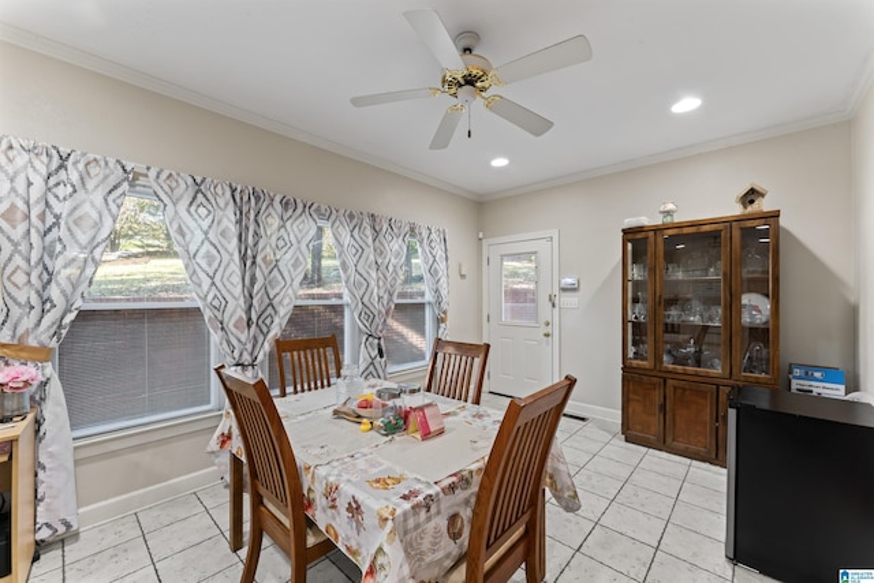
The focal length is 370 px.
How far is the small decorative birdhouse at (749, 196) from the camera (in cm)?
278.7
